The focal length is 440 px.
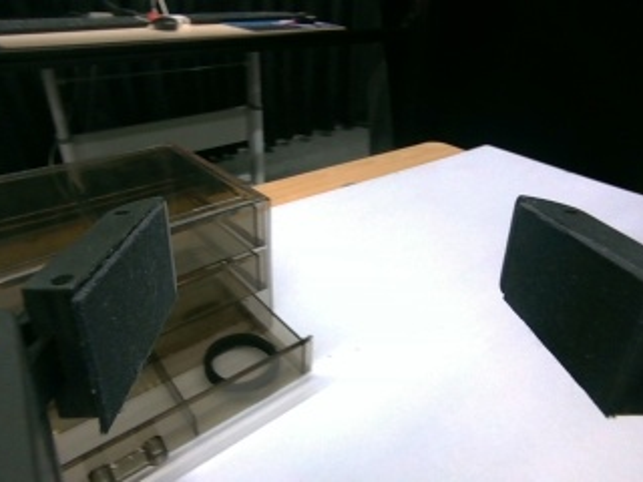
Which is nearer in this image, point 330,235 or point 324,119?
point 330,235

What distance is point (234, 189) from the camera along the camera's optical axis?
0.895 feet

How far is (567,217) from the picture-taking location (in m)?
0.094

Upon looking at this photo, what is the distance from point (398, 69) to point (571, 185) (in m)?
1.112

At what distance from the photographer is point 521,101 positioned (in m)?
1.063

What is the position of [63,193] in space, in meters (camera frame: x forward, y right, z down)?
(0.287, -0.175, -0.032)

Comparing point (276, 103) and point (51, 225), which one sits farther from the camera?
point (276, 103)

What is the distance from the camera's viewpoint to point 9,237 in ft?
0.874

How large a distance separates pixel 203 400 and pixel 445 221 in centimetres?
32.9

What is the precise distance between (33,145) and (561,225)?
6.510 feet

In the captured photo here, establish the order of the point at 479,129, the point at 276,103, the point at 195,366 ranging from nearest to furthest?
the point at 195,366
the point at 479,129
the point at 276,103

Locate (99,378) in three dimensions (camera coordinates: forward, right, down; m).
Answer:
(0.069, -0.036, 0.022)

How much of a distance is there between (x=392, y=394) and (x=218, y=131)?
1645 millimetres

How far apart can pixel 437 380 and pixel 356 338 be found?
0.060m

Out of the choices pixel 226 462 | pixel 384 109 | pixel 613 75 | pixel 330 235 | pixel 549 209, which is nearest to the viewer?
pixel 549 209

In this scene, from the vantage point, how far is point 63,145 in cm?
144.9

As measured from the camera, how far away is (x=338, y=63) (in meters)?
2.458

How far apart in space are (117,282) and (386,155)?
24.87 inches

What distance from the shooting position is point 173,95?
1895mm

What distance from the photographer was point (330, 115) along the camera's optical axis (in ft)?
8.449

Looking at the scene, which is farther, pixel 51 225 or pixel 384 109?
pixel 384 109

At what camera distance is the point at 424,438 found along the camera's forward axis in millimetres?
238

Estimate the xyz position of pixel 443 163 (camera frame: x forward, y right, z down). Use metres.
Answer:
(0.635, 0.175, -0.112)
